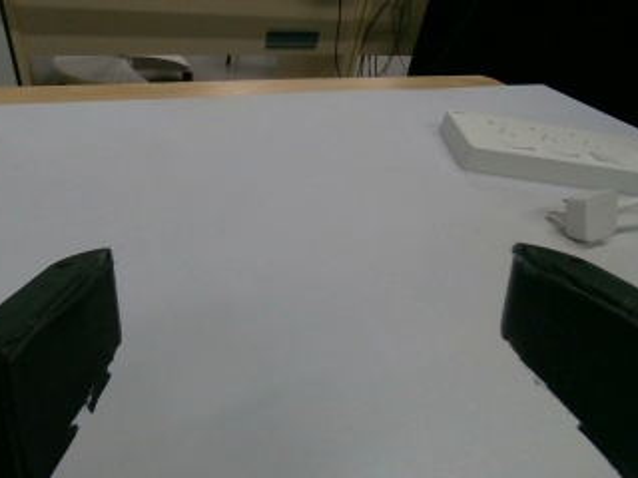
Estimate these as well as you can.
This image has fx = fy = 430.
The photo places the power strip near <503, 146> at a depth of forty centimetres.
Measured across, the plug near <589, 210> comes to four centimetres.
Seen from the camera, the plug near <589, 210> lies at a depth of thirty-two centimetres.
